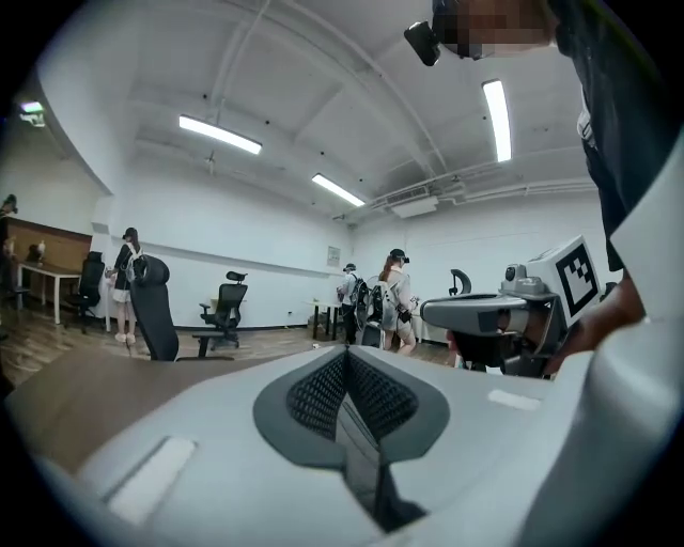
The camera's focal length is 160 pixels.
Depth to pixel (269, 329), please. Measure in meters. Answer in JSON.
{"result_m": 3.188}
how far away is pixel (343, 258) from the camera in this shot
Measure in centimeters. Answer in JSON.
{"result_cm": 467.8}
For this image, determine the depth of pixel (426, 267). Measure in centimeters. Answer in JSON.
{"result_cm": 327.5}
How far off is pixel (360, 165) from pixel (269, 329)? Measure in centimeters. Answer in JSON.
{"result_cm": 385.9}
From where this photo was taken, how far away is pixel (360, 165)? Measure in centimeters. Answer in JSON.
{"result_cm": 278.4}
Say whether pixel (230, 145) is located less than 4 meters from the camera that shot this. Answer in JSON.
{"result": true}
